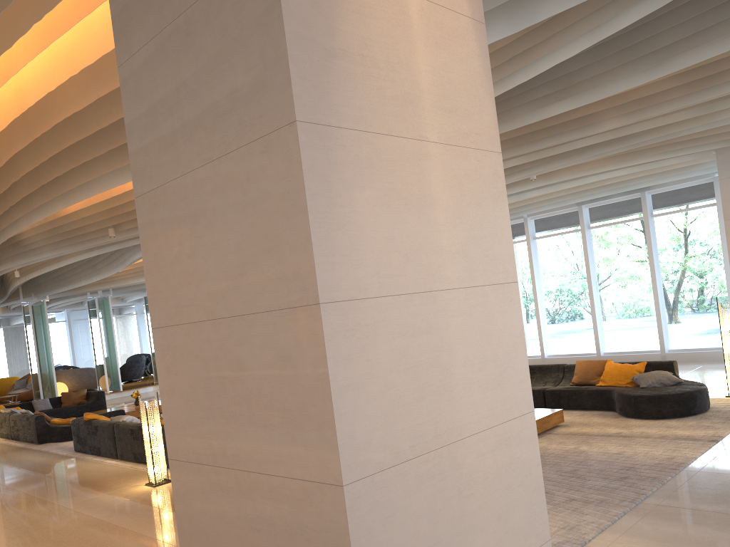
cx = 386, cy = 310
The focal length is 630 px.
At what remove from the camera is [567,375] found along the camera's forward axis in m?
9.85

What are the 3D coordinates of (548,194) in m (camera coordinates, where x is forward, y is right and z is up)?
(13.23, 3.38, 2.43)

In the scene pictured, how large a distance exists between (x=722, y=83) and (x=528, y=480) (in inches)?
203

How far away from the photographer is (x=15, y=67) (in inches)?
193

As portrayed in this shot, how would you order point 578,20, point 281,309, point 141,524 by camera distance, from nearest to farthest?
point 281,309 → point 578,20 → point 141,524

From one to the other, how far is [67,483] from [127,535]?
3.29 meters

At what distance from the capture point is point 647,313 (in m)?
13.2

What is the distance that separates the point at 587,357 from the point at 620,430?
6.64m

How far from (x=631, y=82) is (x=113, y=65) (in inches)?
173

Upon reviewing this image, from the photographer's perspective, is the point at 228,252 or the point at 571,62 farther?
the point at 571,62

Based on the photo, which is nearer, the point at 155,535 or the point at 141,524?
the point at 155,535

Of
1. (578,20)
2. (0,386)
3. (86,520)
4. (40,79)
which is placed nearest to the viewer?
(578,20)

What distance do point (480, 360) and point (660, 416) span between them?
6.00 m

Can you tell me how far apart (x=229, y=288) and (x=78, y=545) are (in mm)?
4636

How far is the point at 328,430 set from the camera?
2.17 meters

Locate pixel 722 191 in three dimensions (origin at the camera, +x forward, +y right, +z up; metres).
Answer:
(9.61, 5.10, 1.81)

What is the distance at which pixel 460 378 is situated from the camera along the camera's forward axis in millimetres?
2651

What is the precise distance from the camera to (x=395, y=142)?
8.17 feet

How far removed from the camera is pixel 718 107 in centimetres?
686

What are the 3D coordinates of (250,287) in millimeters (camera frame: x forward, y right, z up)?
(2410, -520, 86)

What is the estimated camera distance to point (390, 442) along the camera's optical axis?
232cm

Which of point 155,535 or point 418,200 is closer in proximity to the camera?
point 418,200

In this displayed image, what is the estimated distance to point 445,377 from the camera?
2585 millimetres
